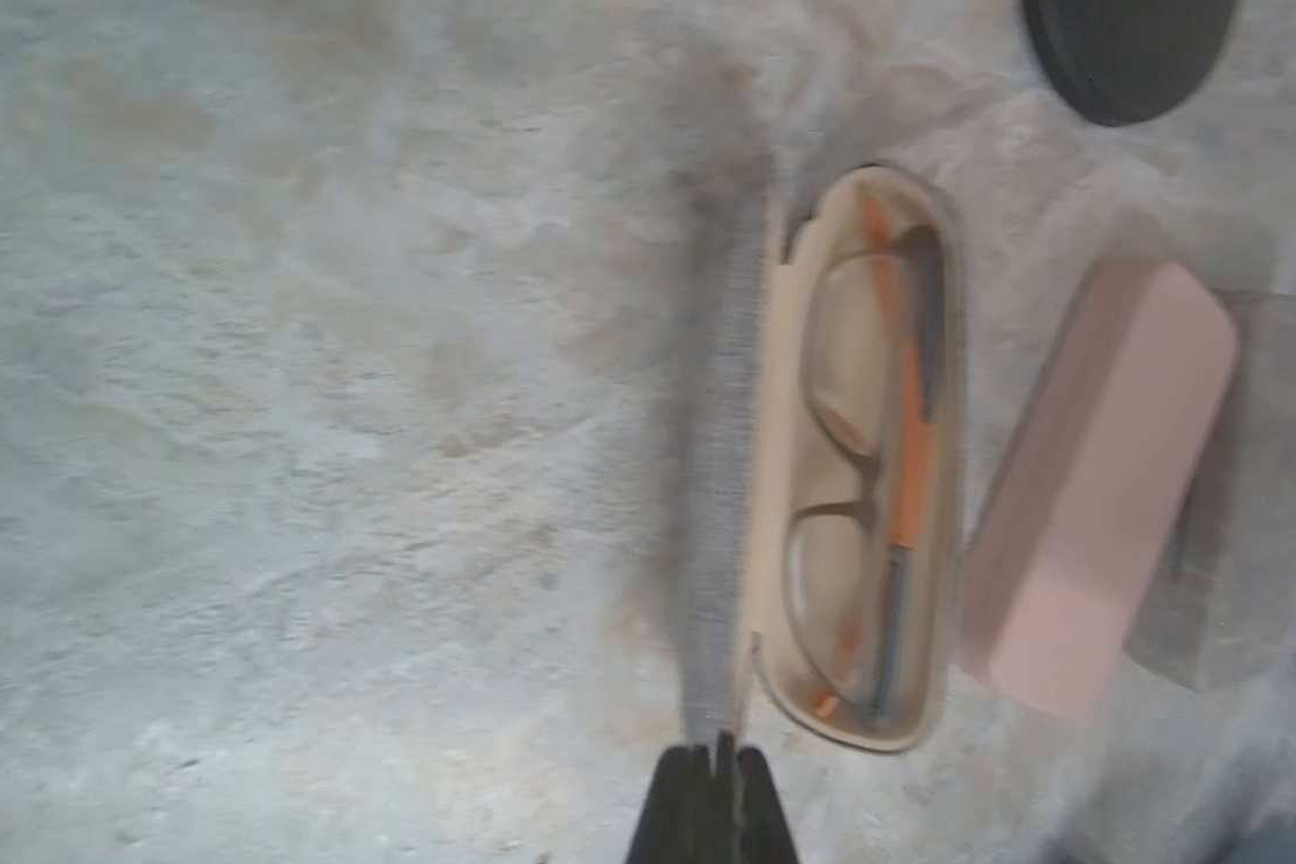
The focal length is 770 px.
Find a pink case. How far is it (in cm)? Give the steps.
Pixel: (1094, 478)
Opposite edges: (1011, 695), (1176, 264)
Apparent span = sqrt((1176 - 1011)**2 + (695 - 264)**2) = 462 px
Real span ~ 15.6 cm
Distance = focal length * real span / apparent span = 770 * 15.6 / 462 = 26.0 cm
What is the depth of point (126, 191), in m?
0.159
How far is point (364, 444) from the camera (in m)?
0.187
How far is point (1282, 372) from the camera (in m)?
0.312
